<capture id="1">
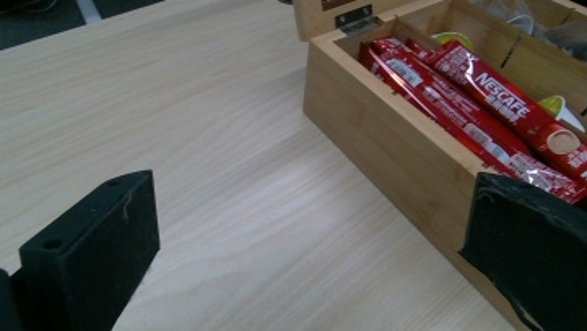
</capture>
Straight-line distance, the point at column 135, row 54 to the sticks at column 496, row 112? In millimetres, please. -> 344
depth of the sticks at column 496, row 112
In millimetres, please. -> 229
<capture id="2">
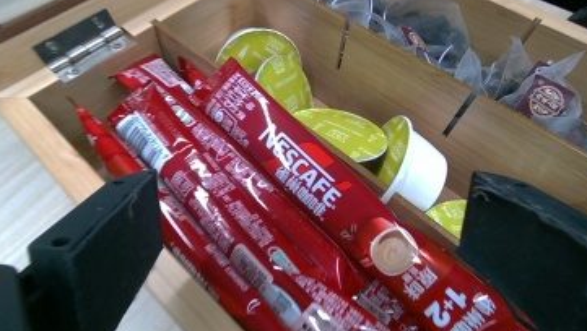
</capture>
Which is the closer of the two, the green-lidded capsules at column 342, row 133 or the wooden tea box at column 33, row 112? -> wooden tea box
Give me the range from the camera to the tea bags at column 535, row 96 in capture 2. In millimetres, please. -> 172
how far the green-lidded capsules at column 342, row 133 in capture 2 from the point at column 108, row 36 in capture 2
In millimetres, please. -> 126
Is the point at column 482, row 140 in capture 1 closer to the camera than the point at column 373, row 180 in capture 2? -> no
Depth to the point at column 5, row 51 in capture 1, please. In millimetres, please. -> 370
